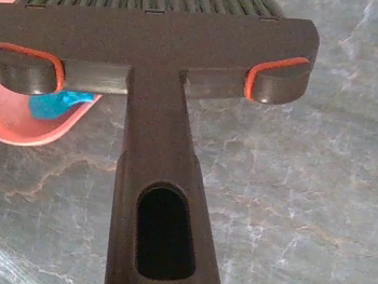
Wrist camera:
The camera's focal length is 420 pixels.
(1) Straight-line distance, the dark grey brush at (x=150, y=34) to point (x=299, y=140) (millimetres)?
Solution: 158 millimetres
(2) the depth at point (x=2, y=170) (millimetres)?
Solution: 288 millimetres
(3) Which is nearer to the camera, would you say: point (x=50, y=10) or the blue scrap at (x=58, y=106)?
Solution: Point (x=50, y=10)
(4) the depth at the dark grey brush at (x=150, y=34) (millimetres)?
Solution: 170 millimetres
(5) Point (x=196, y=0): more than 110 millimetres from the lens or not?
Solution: Yes
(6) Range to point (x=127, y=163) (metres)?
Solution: 0.108 metres
